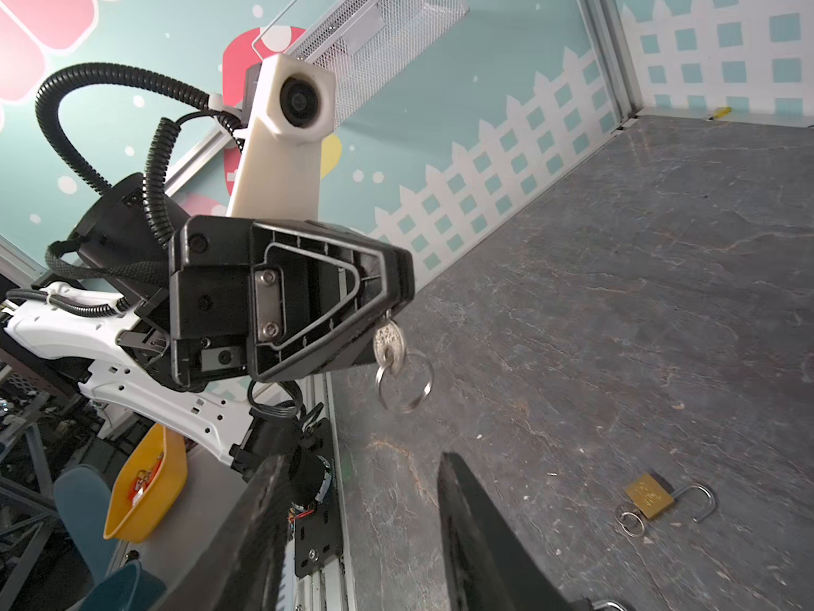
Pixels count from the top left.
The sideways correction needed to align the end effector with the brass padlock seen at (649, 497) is 231 mm to the right.
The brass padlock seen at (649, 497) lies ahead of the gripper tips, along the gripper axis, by 120 mm.
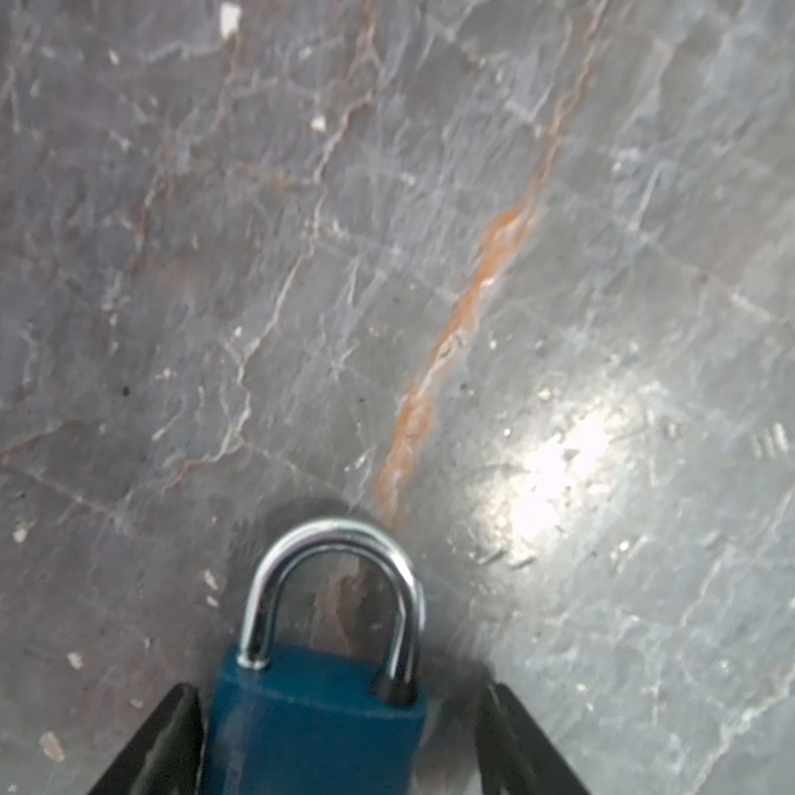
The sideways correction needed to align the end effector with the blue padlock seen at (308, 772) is 4 mm to the left.
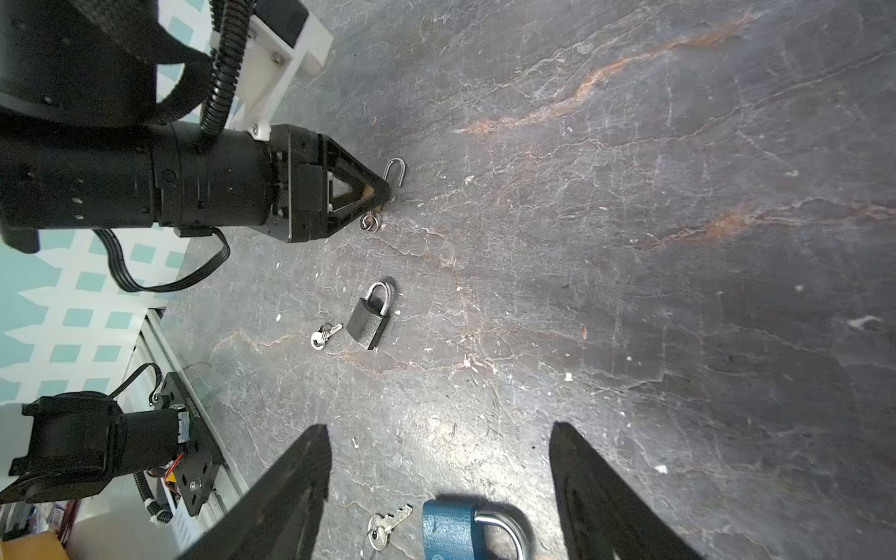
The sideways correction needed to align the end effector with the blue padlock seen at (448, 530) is 6 mm to the right.
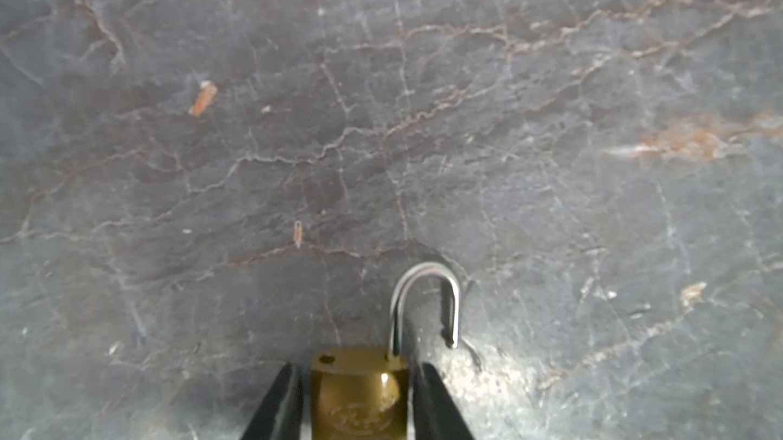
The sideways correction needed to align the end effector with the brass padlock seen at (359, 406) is 2 mm to the right.
